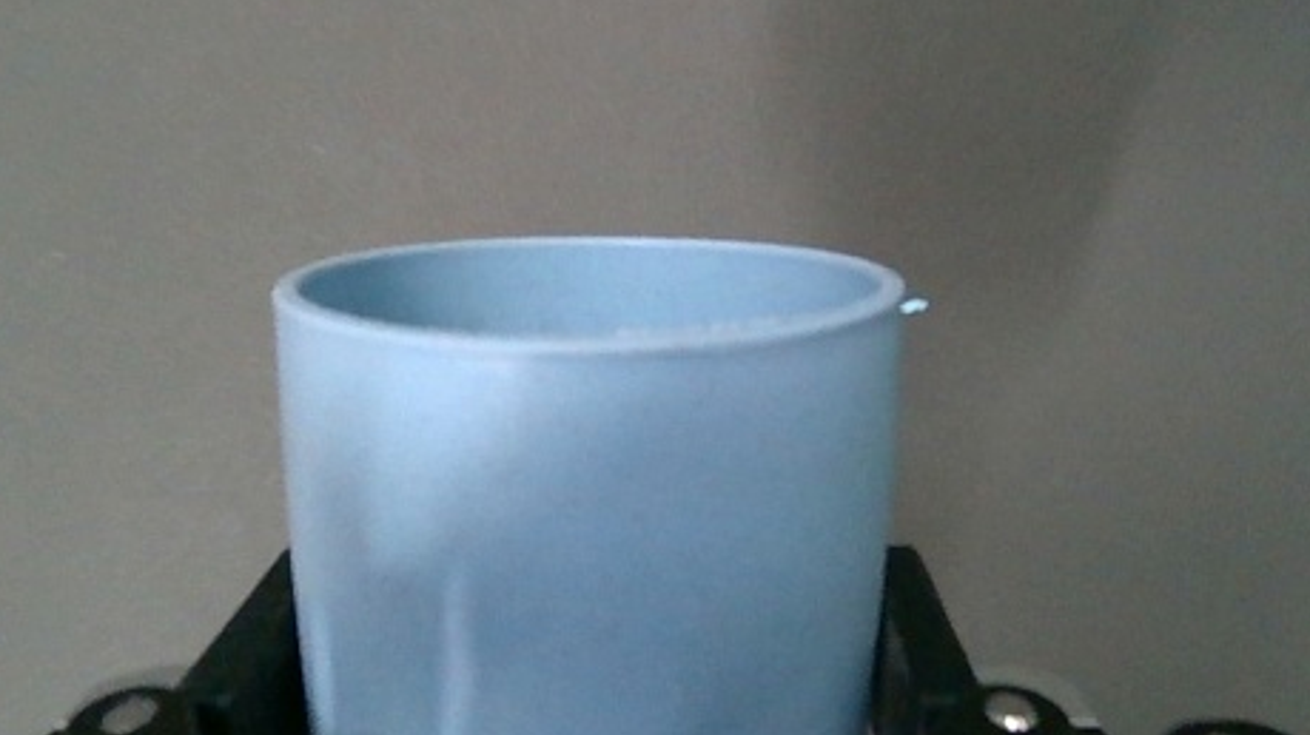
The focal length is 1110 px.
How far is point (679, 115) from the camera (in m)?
0.296
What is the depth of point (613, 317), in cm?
18.2
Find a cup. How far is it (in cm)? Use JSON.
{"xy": [590, 465], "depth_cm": 10.8}
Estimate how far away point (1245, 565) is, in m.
0.305
